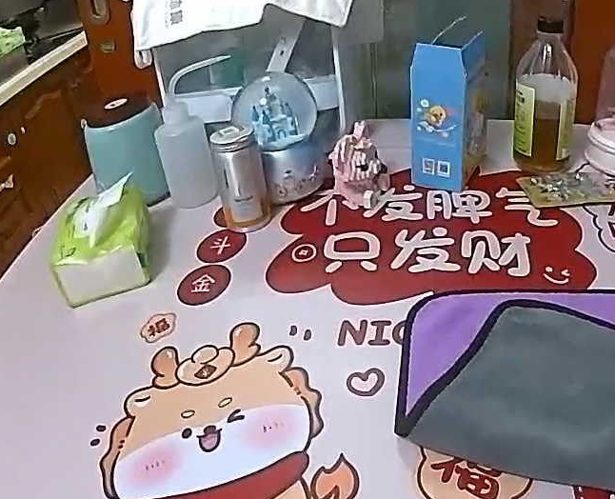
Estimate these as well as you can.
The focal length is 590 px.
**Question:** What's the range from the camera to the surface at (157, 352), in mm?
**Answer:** Approximately 523 mm.

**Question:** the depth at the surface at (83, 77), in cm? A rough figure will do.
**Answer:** Approximately 205 cm.

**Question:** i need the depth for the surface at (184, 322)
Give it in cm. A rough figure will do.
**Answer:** Approximately 55 cm.

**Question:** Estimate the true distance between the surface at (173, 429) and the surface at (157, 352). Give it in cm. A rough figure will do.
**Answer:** Approximately 10 cm.

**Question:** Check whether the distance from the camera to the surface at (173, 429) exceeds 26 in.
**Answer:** No.

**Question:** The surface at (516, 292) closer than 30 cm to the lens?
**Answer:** No.

